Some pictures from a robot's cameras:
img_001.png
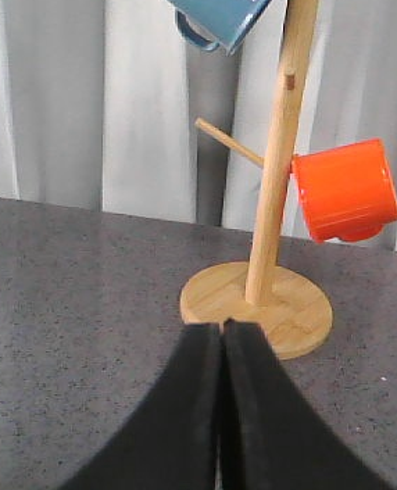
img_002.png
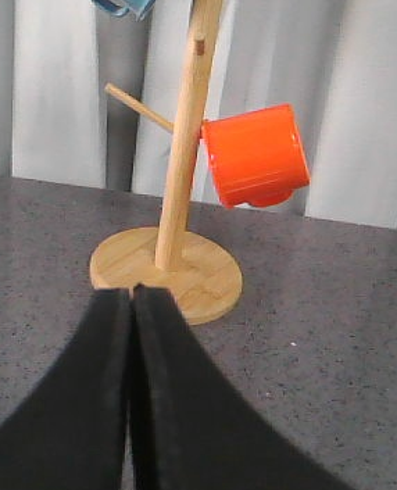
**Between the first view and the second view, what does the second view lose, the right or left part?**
Left.

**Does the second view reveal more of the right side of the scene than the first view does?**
Yes.

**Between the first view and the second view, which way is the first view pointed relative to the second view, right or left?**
Left.

